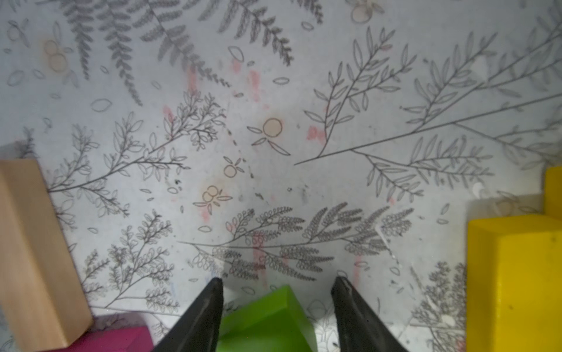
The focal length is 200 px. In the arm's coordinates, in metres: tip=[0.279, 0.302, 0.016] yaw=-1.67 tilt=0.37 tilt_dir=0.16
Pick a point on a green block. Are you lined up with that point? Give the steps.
Green block: at (268, 319)
Where the gripper would land: (279, 288)
Gap right in the picture ≈ -0.004 m
Gap up in the picture ≈ -0.008 m
Picture right, in the arm's axes = (cos(yaw), sin(yaw)) = (cos(-1.67), sin(-1.67)) = (-0.099, -0.995)
Picture up, in the arm's axes = (-sin(yaw), cos(yaw)) = (0.995, -0.099)
Move = gap right × picture right + gap up × picture up = -0.004 × (-0.099, -0.995) + (-0.008) × (0.995, -0.099) = (-0.008, 0.005) m
Target = tip + move = (0.279, 0.302) + (-0.008, 0.005) = (0.271, 0.307) m
Length of the move = √((-0.008)² + 0.005²) = 0.009 m
Lined up (within 0.02 m)? 0.009 < 0.02, so yes
